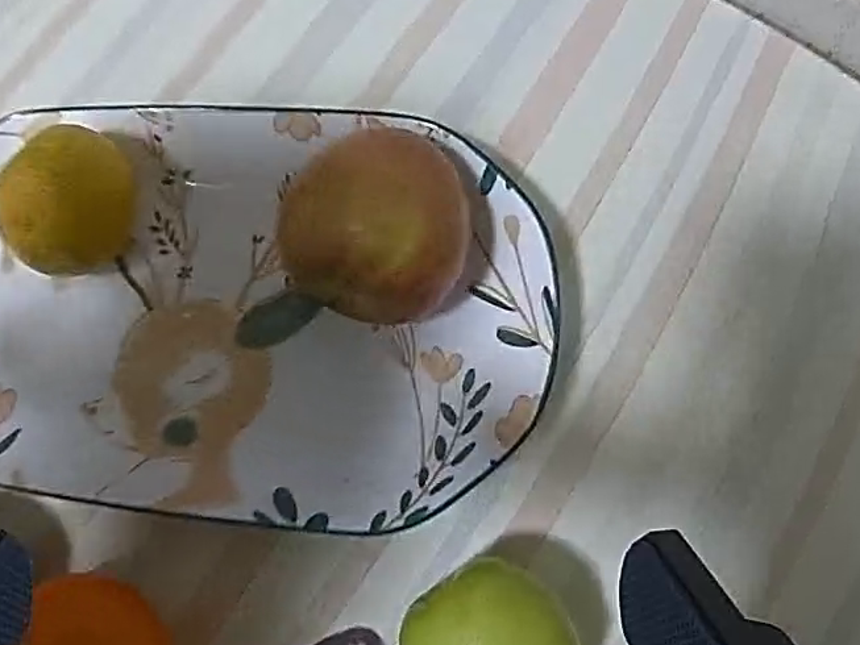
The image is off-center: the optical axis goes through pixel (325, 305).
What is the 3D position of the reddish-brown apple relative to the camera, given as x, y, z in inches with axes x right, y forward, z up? (0.7, 10.2, 1.2)
